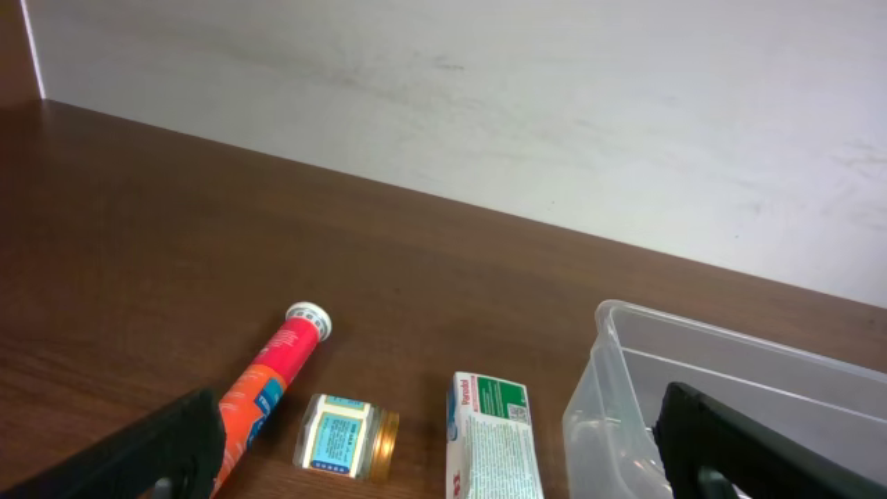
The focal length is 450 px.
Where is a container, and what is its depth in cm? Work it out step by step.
Position in the image: (349, 429)
Endpoints: (301, 427), (393, 447)
Apparent size = √((393 − 301)² + (447 − 427)²) = 94 px
Real size ≈ 5.0 cm
Depth = focal length × real size ÷ apparent size = 450 × 5.0 ÷ 94 = 23.9 cm
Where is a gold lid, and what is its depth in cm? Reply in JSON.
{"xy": [383, 445], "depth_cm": 23.9}
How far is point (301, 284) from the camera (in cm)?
39.2
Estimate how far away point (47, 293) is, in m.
0.32
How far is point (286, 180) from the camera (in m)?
0.56
